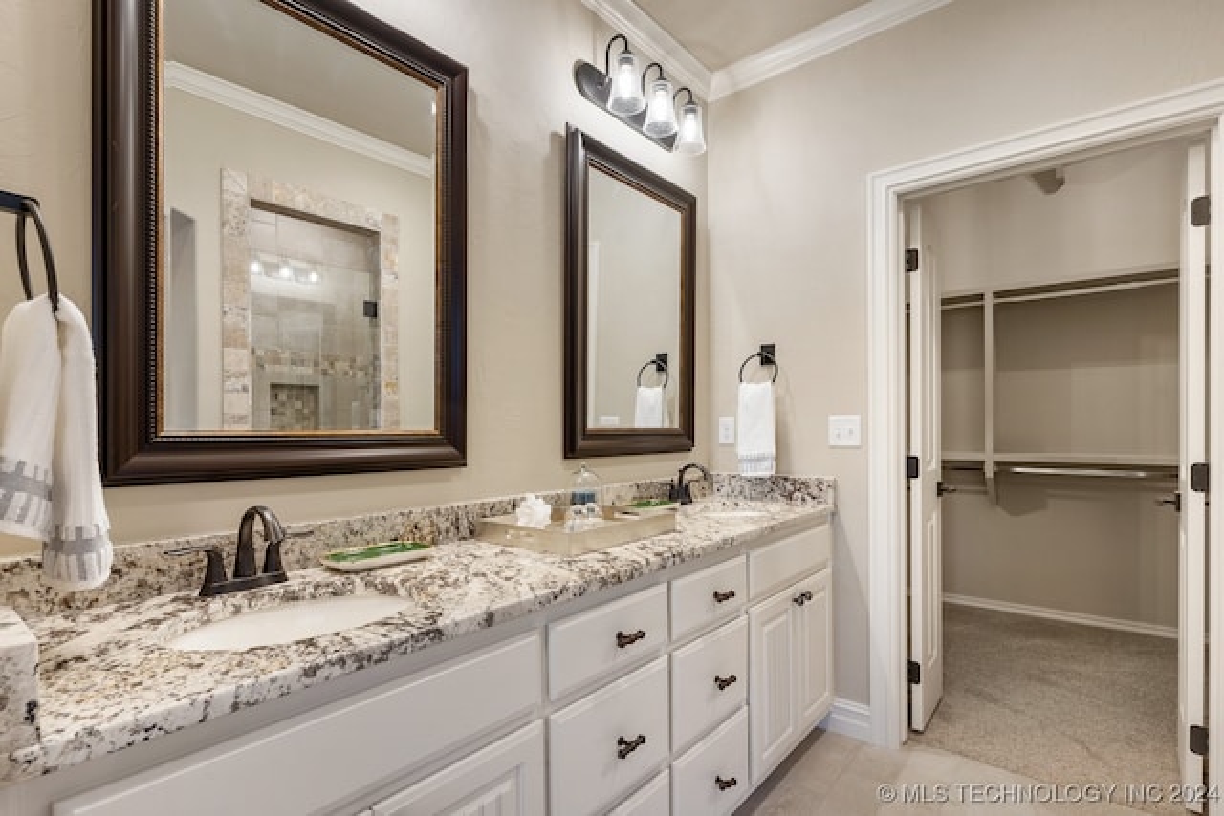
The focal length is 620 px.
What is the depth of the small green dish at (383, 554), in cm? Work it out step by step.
Edge pixels: (322, 565), (433, 547)
Actual size: about 24.8 cm
Apparent size = sqrt((433 - 322)^2 + (565 - 547)^2) = 112 px
Depth = focal length * actual size / apparent size = 620 * 24.8 / 112 = 137.3 cm
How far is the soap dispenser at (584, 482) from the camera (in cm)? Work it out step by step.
Edge pixels: (585, 463), (585, 506)
Actual size: about 14.0 cm
Apparent size = 506 - 463 = 43 px
Depth = focal length * actual size / apparent size = 620 * 14.0 / 43 = 201.9 cm
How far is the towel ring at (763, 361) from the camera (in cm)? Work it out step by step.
Edge pixels: (738, 368), (778, 368)
Actual size: about 16.7 cm
Apparent size = 778 - 738 = 40 px
Depth = focal length * actual size / apparent size = 620 * 16.7 / 40 = 258.9 cm
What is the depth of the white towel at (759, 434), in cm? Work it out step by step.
Edge pixels: (755, 382), (757, 476)
Actual size: about 37.5 cm
Apparent size = sqrt((757 - 755)^2 + (476 - 382)^2) = 94 px
Depth = focal length * actual size / apparent size = 620 * 37.5 / 94 = 247.3 cm
